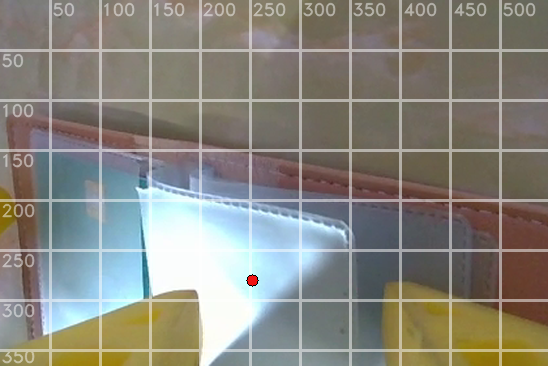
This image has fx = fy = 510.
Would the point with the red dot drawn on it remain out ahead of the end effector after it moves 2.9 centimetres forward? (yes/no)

No

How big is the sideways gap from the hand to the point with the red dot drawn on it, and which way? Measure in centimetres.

Left by 0.8 centimetres

